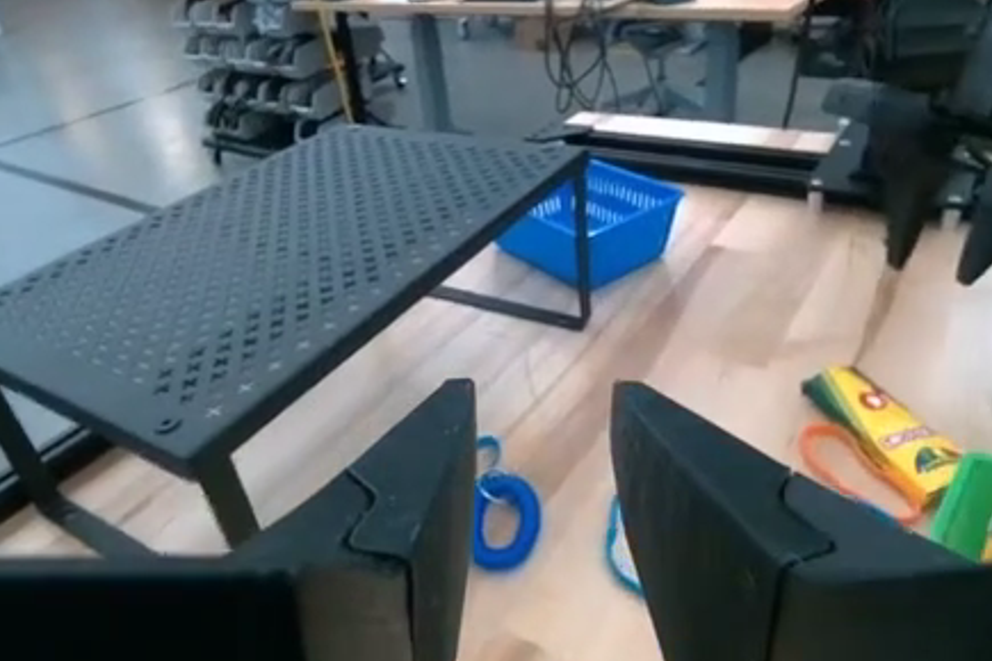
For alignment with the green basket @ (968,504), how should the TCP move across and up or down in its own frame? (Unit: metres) right: 0.185 m / down: 0.125 m
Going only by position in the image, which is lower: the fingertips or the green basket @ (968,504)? the green basket @ (968,504)
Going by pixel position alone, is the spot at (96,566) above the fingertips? no
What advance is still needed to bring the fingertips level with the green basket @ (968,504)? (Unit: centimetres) around 15.0 cm
